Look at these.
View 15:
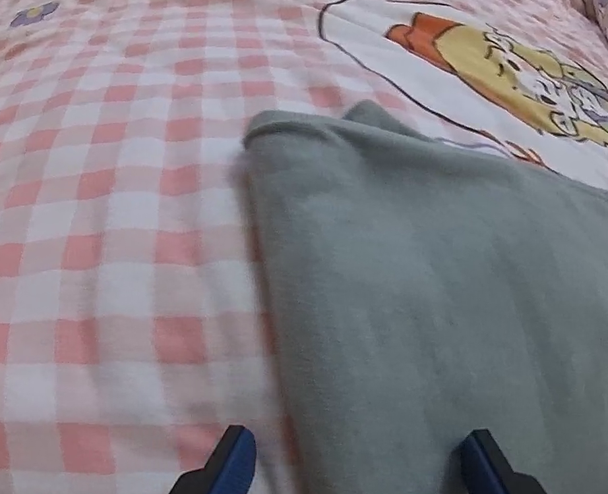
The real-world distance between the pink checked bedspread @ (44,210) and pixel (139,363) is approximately 83 millimeters.
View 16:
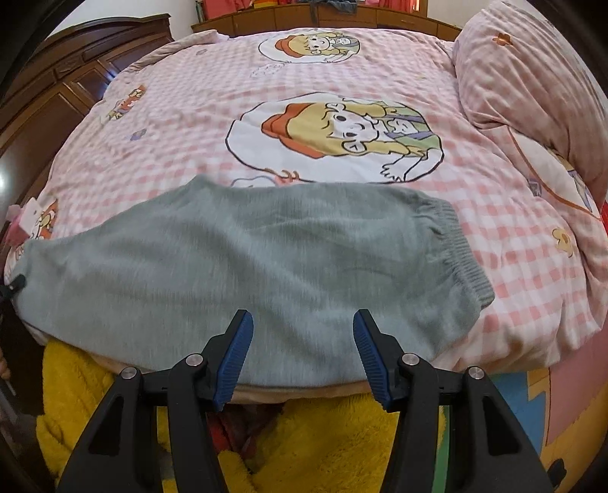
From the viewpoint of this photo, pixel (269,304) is 166 millimeters away.
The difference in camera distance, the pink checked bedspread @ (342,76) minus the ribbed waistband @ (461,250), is 284 millimeters.
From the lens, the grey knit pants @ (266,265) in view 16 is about 177 millimeters away.
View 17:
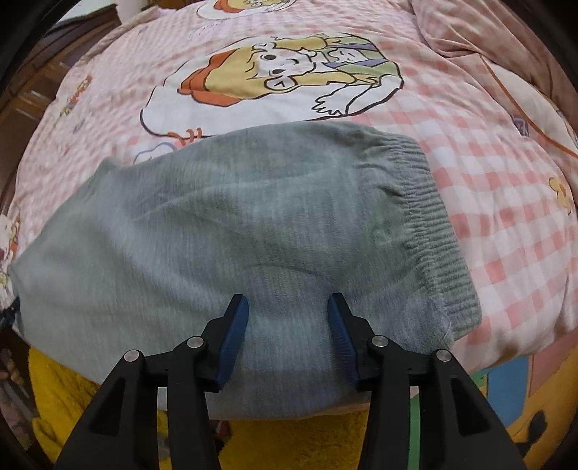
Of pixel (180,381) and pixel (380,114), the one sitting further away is pixel (380,114).
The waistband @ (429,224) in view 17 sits 90 millimeters from the camera.
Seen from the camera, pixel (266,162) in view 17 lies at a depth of 118 millimeters.
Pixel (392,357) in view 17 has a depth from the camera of 64 millimeters.
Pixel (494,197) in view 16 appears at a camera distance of 227 millimeters.
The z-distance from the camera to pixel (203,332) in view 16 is 171 millimeters.
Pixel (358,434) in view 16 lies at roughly 140 millimeters from the camera.
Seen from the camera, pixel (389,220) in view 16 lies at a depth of 191 millimeters.
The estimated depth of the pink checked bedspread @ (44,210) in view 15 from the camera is 144 millimeters.
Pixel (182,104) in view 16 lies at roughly 441 millimeters from the camera.
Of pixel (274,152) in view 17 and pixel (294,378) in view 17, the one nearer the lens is pixel (294,378) in view 17.
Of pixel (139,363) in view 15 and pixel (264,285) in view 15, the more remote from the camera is pixel (264,285) in view 15.
